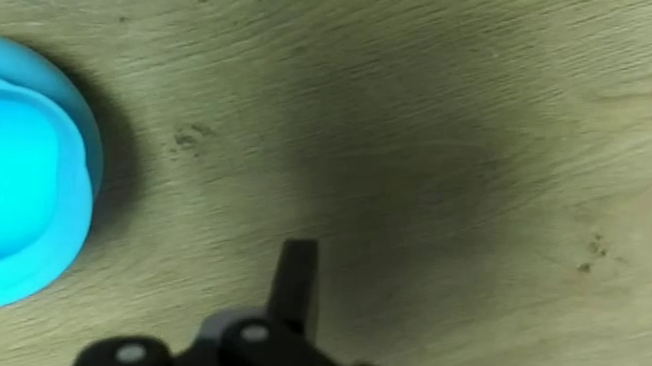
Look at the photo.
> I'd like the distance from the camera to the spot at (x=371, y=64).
Maybe 0.350 m.
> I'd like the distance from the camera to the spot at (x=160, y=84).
Maybe 0.336 m.
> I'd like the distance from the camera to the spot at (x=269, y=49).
Maybe 0.338 m.
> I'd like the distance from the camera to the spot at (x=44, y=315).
Maybe 0.376 m.
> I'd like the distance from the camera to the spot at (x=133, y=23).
Maybe 0.322 m.
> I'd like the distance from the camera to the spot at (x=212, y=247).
Maybe 0.378 m.
